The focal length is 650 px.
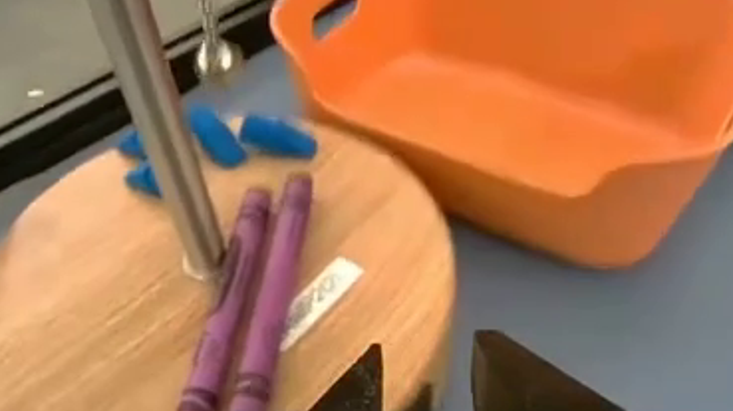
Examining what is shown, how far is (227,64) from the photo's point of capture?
0.306 metres

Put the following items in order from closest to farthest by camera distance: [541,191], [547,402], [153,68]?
1. [547,402]
2. [153,68]
3. [541,191]

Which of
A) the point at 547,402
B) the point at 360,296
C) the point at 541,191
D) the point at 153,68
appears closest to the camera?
the point at 547,402

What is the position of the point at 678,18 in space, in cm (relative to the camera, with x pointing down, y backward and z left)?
(-6.6, -23.7, -11.2)

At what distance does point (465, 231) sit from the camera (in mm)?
232

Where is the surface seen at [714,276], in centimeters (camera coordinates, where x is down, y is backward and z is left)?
(2.4, -21.3, -11.5)

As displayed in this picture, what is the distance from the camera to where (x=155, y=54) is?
148mm

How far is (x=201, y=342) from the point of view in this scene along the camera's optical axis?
15.7cm

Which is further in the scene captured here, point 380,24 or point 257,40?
point 257,40

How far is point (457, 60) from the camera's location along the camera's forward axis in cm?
29.5

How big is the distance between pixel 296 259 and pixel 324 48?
0.111m

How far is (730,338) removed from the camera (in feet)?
0.642

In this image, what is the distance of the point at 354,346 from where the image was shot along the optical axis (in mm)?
159

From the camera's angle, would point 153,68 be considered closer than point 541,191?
Yes

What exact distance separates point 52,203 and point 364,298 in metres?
0.110

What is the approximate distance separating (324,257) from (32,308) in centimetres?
8.2

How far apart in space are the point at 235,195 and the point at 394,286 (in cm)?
6.1

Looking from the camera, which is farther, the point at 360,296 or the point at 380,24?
the point at 380,24

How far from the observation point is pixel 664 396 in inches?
7.20

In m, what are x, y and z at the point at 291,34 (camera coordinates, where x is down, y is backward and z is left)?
(-0.063, -0.241, 0.028)

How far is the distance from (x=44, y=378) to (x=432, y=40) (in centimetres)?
21.3

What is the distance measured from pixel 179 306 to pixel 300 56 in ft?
0.384

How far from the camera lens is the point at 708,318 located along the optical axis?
0.201 meters
